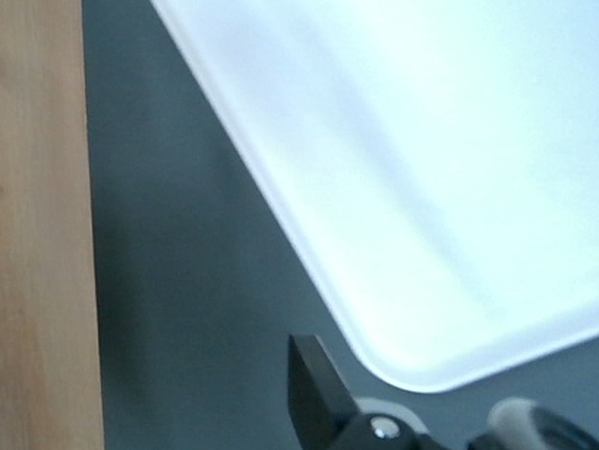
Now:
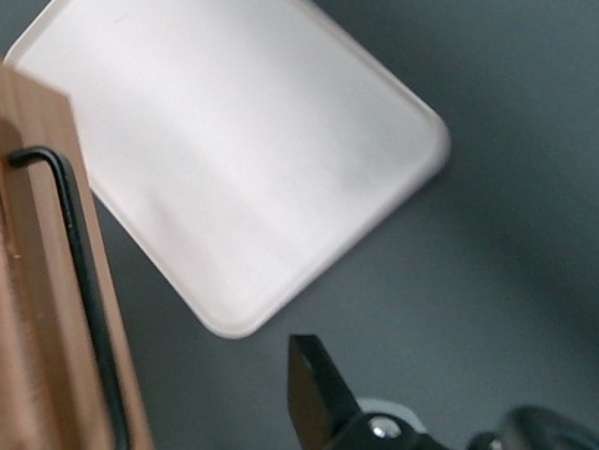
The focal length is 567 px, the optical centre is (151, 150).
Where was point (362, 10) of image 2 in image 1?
out of view
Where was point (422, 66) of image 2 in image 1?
out of view
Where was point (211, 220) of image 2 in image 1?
[403, 196]
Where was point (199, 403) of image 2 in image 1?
out of view
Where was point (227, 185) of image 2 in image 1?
[446, 144]
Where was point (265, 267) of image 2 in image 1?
[487, 296]
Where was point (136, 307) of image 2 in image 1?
[250, 298]
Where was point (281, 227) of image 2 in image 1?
[537, 238]
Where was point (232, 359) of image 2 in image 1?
hidden
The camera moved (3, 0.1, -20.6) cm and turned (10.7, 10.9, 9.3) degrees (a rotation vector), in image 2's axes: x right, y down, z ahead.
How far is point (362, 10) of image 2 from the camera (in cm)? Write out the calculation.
Same point in image 1: out of view, so can't triangulate
Estimated depth ~ 51.0 cm
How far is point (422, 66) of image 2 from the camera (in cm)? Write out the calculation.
Same point in image 1: out of view, so can't triangulate
Estimated depth ~ 48.8 cm
